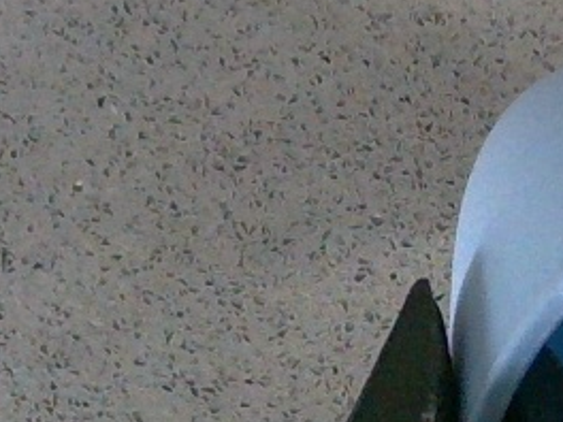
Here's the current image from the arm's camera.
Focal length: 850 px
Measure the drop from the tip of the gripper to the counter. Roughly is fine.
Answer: 14 cm
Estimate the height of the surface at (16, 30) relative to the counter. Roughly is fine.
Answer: 0 cm
